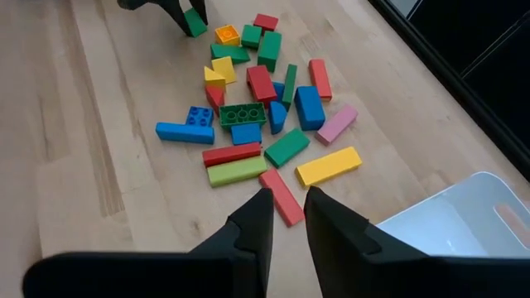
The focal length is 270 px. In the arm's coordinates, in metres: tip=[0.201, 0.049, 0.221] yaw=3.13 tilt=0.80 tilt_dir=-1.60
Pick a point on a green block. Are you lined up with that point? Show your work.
Green block: pixel (293, 141)
Spot straight below the gripper: (270, 247)
Offset right in the image ≈ 0.031 m
Offset up in the image ≈ 0.139 m
Image right, in the arm's axes = (cos(yaw), sin(yaw)) = (cos(3.13), sin(3.13)) = (-1.000, 0.012)
Image up, in the arm's axes = (-sin(yaw), cos(yaw)) = (-0.012, -1.000)
Move = offset right × image right + offset up × image up = 0.031 × (-1.000, 0.012) + 0.139 × (-0.012, -1.000) = (-0.033, -0.139) m
Goal = tip + move = (0.201, 0.049) + (-0.033, -0.139) = (0.168, -0.090) m
Length of the move = √((-0.033)² + (-0.139)²) = 0.143 m
Lined up (within 0.02 m)? 0.143 ≥ 0.02, so no
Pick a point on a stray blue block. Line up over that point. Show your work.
Stray blue block: pixel (308, 103)
Spot straight below the gripper: (270, 247)
Offset right in the image ≈ 0.054 m
Offset up in the image ≈ 0.197 m
Image right, in the arm's axes = (cos(yaw), sin(yaw)) = (cos(3.13), sin(3.13)) = (-1.000, 0.012)
Image up, in the arm's axes = (-sin(yaw), cos(yaw)) = (-0.012, -1.000)
Move = offset right × image right + offset up × image up = 0.054 × (-1.000, 0.012) + 0.197 × (-0.012, -1.000) = (-0.056, -0.196) m
Goal = tip + move = (0.201, 0.049) + (-0.056, -0.196) = (0.145, -0.147) m
Length of the move = √((-0.056)² + (-0.196)²) = 0.204 m
Lined up before the move (within 0.02 m)? 0.204 ≥ 0.02, so no
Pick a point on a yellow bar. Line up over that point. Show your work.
Yellow bar: pixel (341, 161)
Spot straight below the gripper: (270, 247)
Offset right in the image ≈ 0.097 m
Offset up in the image ≈ 0.112 m
Image right, in the arm's axes = (cos(yaw), sin(yaw)) = (cos(3.13), sin(3.13)) = (-1.000, 0.012)
Image up, in the arm's axes = (-sin(yaw), cos(yaw)) = (-0.012, -1.000)
Move = offset right × image right + offset up × image up = 0.097 × (-1.000, 0.012) + 0.112 × (-0.012, -1.000) = (-0.098, -0.111) m
Goal = tip + move = (0.201, 0.049) + (-0.098, -0.111) = (0.103, -0.062) m
Length of the move = √((-0.098)² + (-0.111)²) = 0.148 m
Lined up before the move (within 0.02 m)? 0.148 ≥ 0.02, so no
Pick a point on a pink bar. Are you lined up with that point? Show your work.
Pink bar: pixel (337, 123)
Spot straight below the gripper: (270, 247)
Offset right in the image ≈ 0.098 m
Offset up in the image ≈ 0.173 m
Image right, in the arm's axes = (cos(yaw), sin(yaw)) = (cos(3.13), sin(3.13)) = (-1.000, 0.012)
Image up, in the arm's axes = (-sin(yaw), cos(yaw)) = (-0.012, -1.000)
Move = offset right × image right + offset up × image up = 0.098 × (-1.000, 0.012) + 0.173 × (-0.012, -1.000) = (-0.100, -0.172) m
Goal = tip + move = (0.201, 0.049) + (-0.100, -0.172) = (0.101, -0.123) m
Length of the move = √((-0.100)² + (-0.172)²) = 0.199 m
Lined up (within 0.02 m)? 0.199 ≥ 0.02, so no
